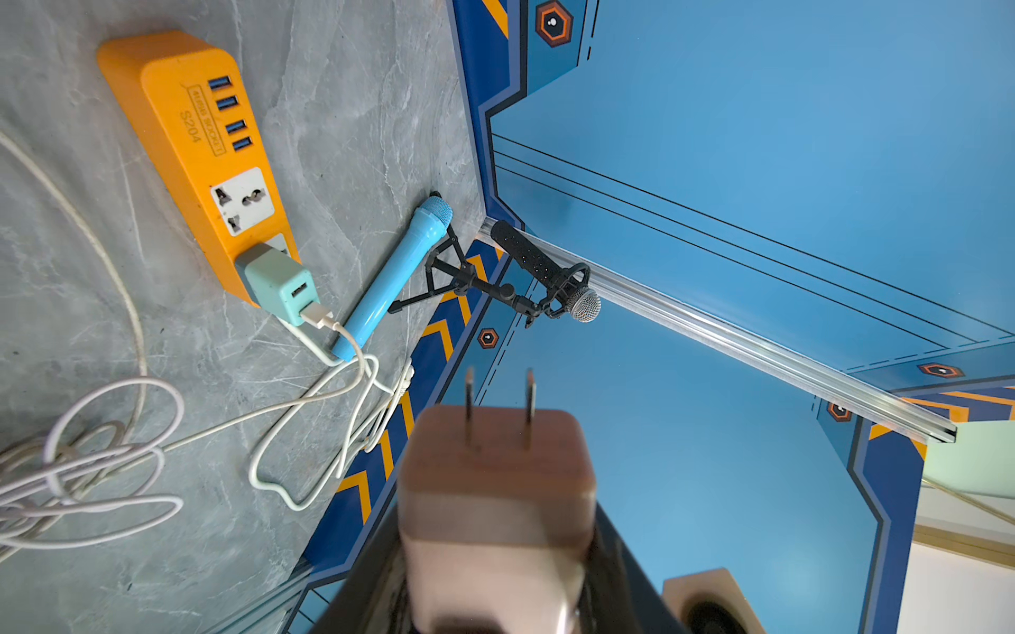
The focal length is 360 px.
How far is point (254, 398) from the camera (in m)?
0.353
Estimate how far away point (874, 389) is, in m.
0.653
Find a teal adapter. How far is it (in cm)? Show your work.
Location: (276, 278)
Endpoints: (259, 304), (292, 259)
Size in pixels = √((292 − 259)² + (304 − 259)²) = 56 px
Real size ≈ 4.0 cm
Distance from the camera = focal length × real size / size in pixels = 360 × 4.0 / 56 = 25.7 cm
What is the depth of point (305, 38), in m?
0.257
